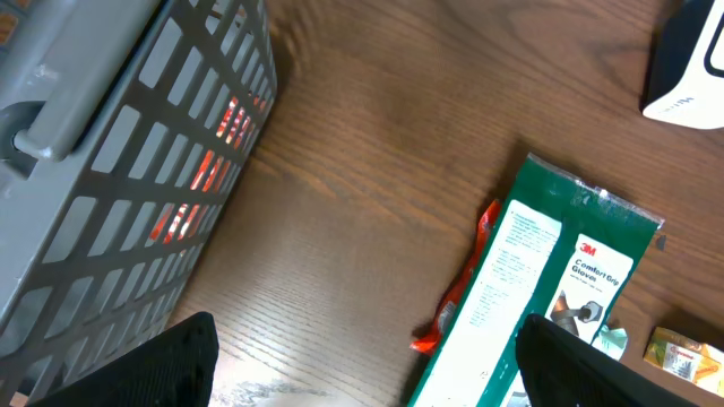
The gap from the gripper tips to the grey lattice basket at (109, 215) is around 125 millimetres.
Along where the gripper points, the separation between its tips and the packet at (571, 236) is 213 millimetres.
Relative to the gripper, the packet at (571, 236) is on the right.
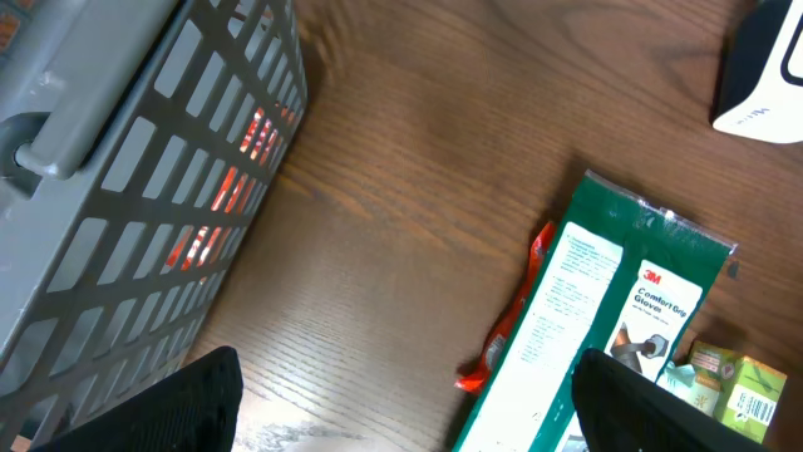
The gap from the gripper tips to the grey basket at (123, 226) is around 118 millimetres.
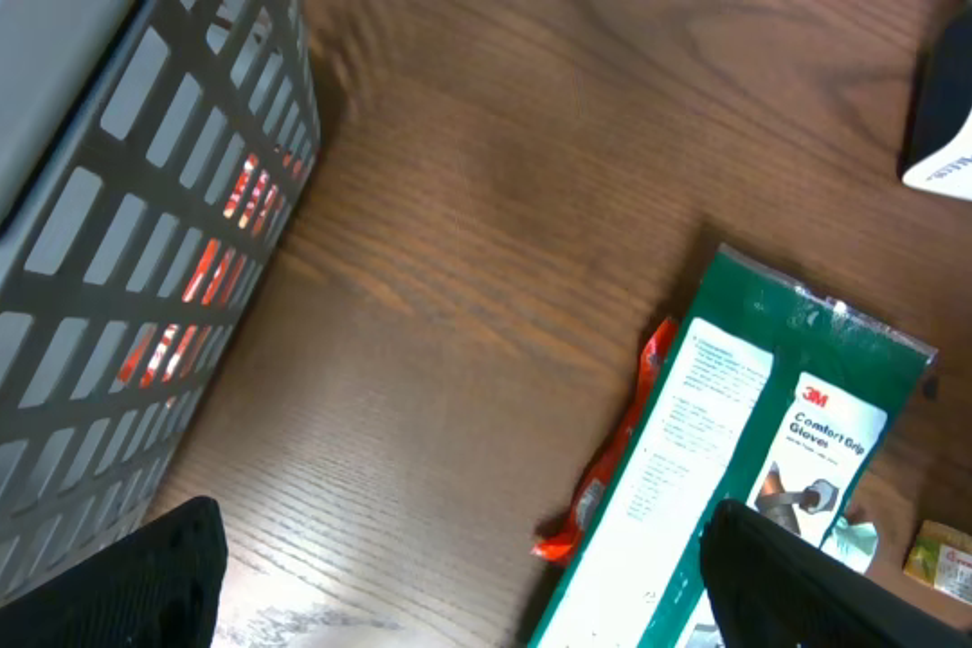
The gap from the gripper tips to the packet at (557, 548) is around 291 millimetres.
